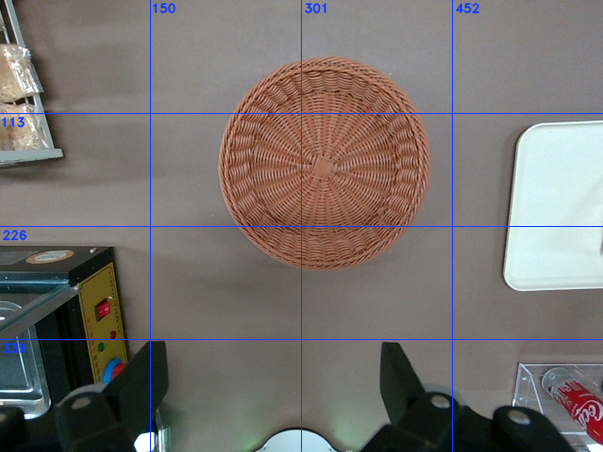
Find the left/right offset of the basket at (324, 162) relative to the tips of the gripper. 4.5cm to the right.
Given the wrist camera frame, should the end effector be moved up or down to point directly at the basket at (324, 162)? Up.
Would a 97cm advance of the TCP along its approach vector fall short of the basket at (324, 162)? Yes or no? No.
